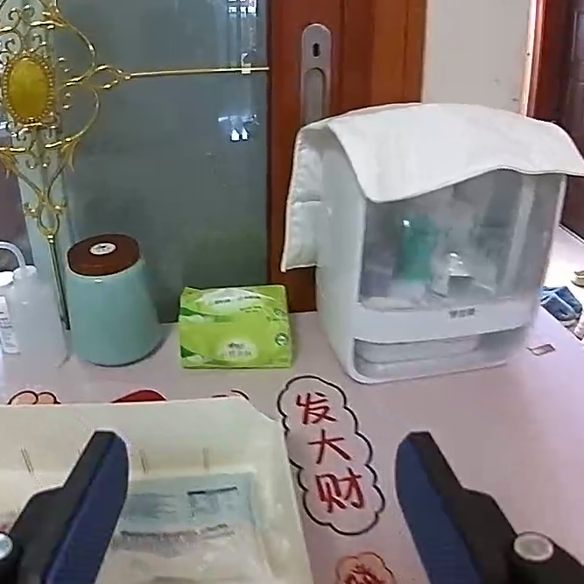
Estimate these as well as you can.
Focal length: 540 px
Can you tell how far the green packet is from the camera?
597 millimeters
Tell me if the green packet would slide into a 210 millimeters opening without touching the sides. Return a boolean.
true
